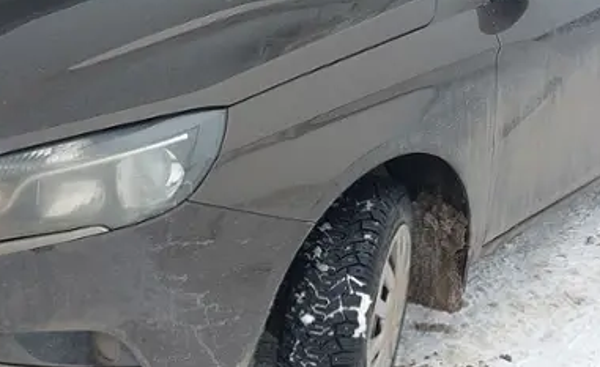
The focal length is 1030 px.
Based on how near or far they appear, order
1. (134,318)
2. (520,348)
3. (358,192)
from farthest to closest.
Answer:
1. (520,348)
2. (358,192)
3. (134,318)

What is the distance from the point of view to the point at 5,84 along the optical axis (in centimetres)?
227

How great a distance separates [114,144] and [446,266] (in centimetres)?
122

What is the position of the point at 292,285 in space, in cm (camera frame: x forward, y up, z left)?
(252, -25, 2)

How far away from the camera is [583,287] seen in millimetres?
3627

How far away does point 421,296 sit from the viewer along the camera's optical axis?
3.08 metres

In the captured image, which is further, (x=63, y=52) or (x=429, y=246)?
(x=429, y=246)

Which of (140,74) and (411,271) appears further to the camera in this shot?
(411,271)

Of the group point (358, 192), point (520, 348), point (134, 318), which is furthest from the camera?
point (520, 348)

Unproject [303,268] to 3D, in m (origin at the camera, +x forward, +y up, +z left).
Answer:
(2.50, -0.20, -0.01)

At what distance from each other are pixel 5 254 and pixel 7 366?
280 millimetres

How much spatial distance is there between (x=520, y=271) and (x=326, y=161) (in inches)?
61.9

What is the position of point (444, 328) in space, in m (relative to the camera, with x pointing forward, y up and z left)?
(3.36, -0.47, -0.47)

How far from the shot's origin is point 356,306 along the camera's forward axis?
2.50 meters

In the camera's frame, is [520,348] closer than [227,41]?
No

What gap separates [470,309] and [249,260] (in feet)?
4.56

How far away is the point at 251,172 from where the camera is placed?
7.38ft

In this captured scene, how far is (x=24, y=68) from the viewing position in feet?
7.62

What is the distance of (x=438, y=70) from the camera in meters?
2.67

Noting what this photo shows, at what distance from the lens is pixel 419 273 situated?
3.03 metres

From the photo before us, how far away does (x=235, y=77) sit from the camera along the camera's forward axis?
2257 mm

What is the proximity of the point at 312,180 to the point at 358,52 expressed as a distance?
1.15ft

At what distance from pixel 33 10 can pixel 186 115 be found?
699 mm
